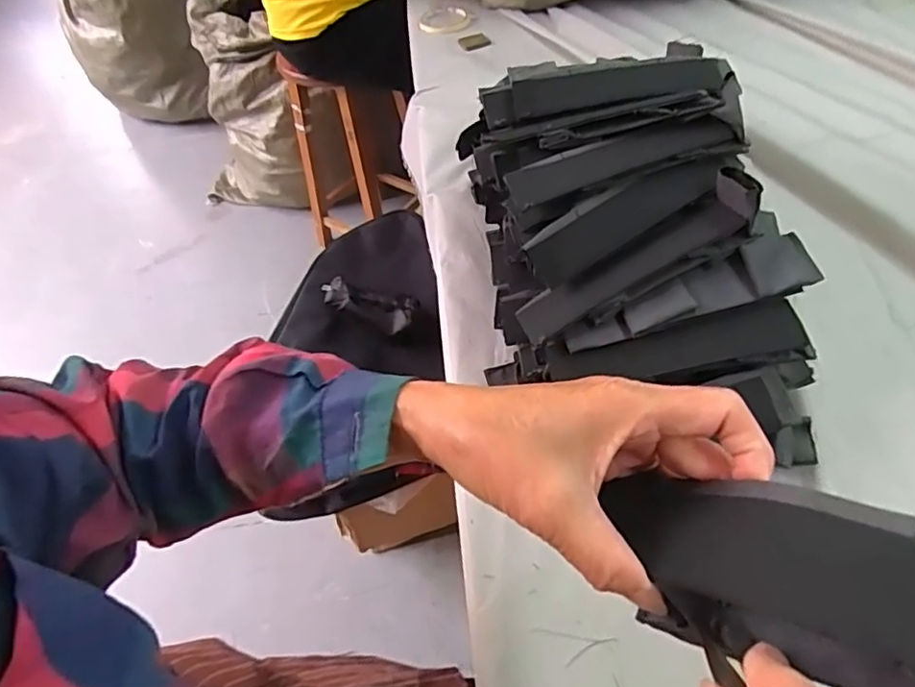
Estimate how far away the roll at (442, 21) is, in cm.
105.8
